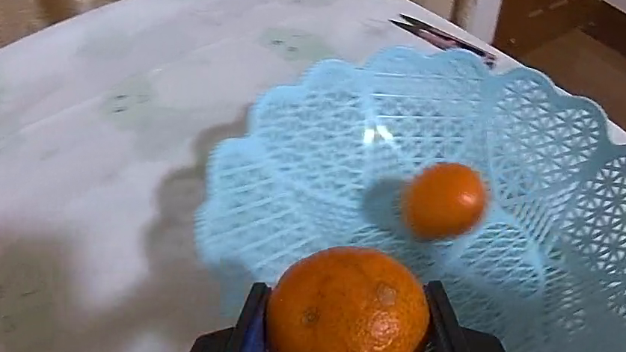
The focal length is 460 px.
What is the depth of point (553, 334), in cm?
18.6
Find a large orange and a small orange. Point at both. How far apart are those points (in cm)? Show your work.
Large orange: pixel (348, 323), depth ≈ 9.4 cm
Small orange: pixel (443, 200), depth ≈ 19.4 cm
Offset in the image plane ≈ 4.6 cm
Depth offset = 19.4 − 9.4 = 10.0 cm
Distance = √(offset in the image plane² + depth offset²) = √(4.6² + 10.0²) = 11.0 cm
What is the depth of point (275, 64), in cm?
33.1
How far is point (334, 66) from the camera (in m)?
0.238
